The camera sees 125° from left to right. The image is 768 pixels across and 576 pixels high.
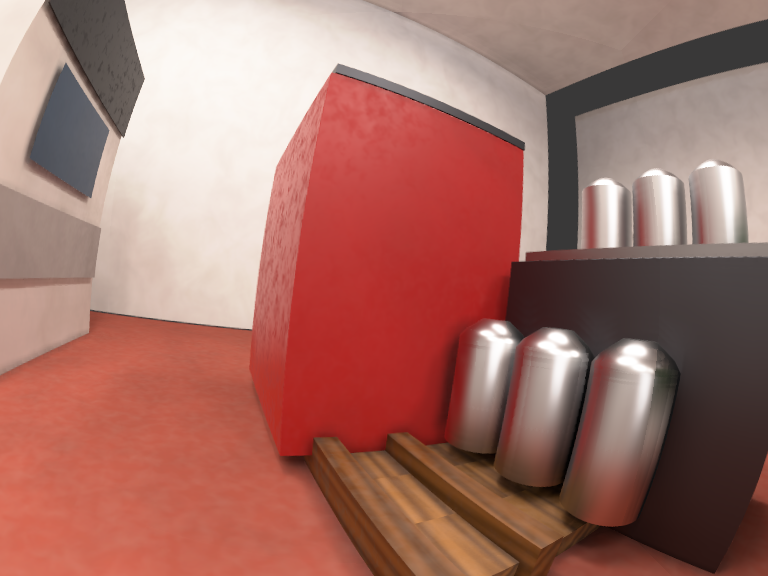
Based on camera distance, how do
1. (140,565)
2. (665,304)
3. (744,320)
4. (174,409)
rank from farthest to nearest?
1. (174,409)
2. (665,304)
3. (744,320)
4. (140,565)

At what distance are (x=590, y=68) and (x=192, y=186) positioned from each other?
5498 mm

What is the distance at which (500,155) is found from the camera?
1013mm

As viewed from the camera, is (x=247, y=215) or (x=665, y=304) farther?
(x=247, y=215)

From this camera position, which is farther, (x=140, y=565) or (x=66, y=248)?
(x=66, y=248)

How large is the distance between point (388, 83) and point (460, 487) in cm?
97.4

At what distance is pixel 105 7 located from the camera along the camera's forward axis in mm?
819

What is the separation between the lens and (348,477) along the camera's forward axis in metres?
0.609

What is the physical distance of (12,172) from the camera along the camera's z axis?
2.172ft

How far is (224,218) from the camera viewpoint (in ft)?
9.758

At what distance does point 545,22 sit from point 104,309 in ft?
19.414

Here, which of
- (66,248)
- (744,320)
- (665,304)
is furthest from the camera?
(66,248)

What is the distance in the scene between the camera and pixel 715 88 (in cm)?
290.6

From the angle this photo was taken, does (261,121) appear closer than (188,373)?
No

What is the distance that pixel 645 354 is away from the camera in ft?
1.518

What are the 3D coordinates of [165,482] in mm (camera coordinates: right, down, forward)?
(-469, 417, 571)

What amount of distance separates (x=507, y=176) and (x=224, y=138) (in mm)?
2903

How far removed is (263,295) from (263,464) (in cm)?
64.3

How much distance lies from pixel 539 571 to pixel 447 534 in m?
0.179

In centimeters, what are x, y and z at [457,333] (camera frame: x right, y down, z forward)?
(20.3, 12.6, 95.1)

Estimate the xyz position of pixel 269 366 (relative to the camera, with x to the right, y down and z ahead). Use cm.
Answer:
(-32.8, 22.5, 95.4)

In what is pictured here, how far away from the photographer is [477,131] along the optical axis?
0.970 m

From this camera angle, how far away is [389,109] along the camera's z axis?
83.9 cm
